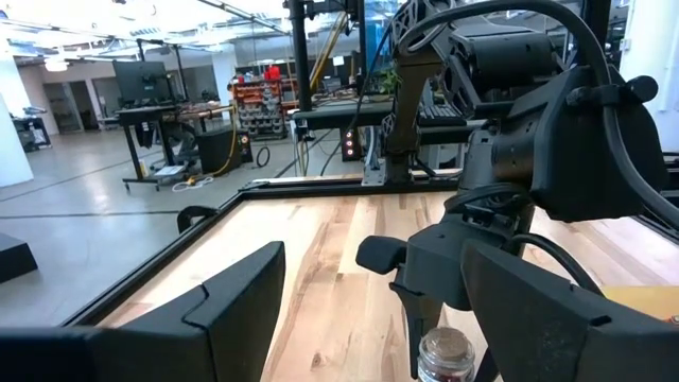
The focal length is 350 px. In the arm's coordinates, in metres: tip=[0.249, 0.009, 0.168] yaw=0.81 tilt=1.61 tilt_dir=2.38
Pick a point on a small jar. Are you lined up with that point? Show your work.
Small jar: pixel (447, 349)
Where the gripper would land if lowered straight down: below the picture
Error right in the picture ≈ 0.053 m
Error up in the picture ≈ 0.104 m
Picture right, in the arm's axes = (cos(yaw), sin(yaw)) = (cos(0.81), sin(0.81)) = (0.689, 0.724)
Picture up, in the arm's axes = (-sin(yaw), cos(yaw)) = (-0.724, 0.689)
Move = error right × picture right + error up × picture up = 0.053 × (0.689, 0.724) + 0.104 × (-0.724, 0.689) = (-0.039, 0.110) m
Target = tip + move = (0.249, 0.009) + (-0.039, 0.110) = (0.210, 0.119) m
Length of the move = √((-0.039)² + 0.110²) = 0.117 m
Lined up (within 0.02 m)? 0.117 ≥ 0.02, so no
